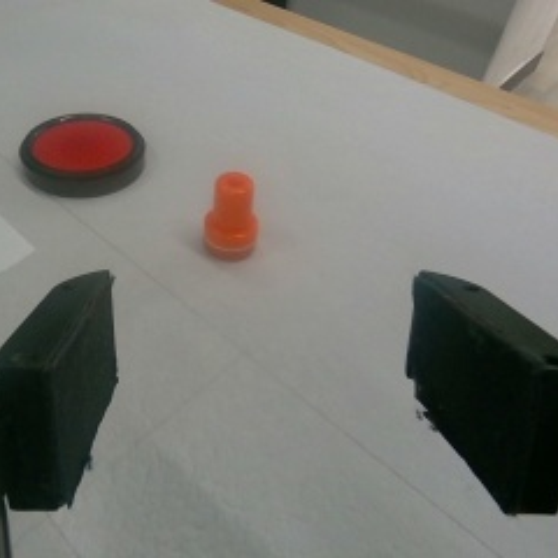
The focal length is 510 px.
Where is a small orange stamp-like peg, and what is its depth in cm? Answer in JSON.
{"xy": [231, 215], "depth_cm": 23.0}
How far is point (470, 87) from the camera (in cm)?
45.3
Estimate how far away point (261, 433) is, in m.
0.18
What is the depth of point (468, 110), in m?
0.38
